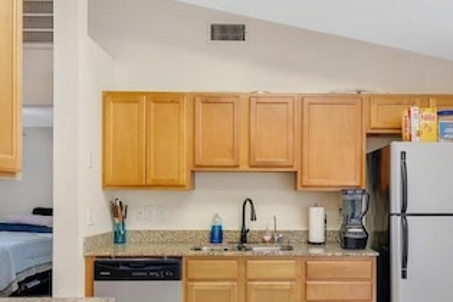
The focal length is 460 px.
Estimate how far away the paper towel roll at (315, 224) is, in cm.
379.1
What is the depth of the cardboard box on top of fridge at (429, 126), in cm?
336.5
